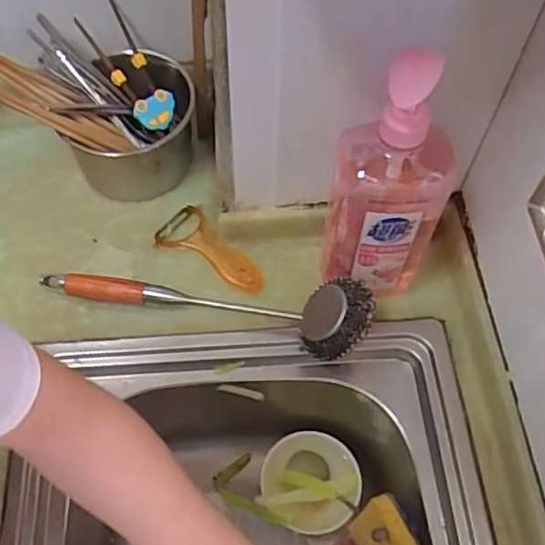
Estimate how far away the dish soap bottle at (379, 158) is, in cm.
51.5
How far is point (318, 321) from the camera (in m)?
0.562
